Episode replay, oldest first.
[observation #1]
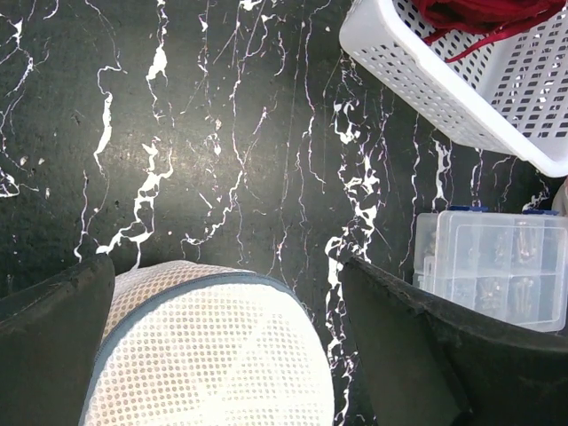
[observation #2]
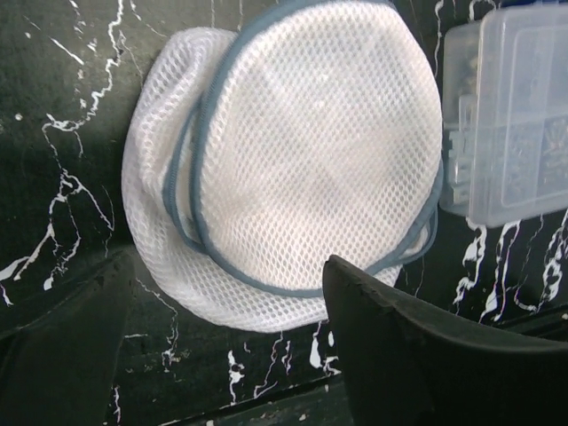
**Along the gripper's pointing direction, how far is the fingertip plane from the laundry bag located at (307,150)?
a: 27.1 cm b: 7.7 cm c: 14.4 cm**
b

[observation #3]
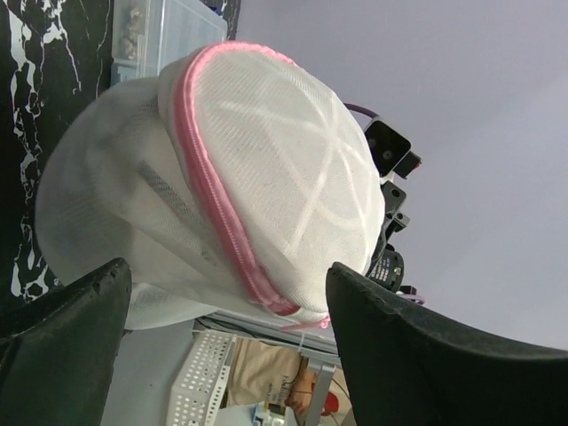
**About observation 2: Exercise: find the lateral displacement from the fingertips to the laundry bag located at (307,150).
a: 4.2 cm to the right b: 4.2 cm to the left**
a

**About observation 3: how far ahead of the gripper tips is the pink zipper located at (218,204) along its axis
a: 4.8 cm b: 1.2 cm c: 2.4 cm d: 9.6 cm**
b

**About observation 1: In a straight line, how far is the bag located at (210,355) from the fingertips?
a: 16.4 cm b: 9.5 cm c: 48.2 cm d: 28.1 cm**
b

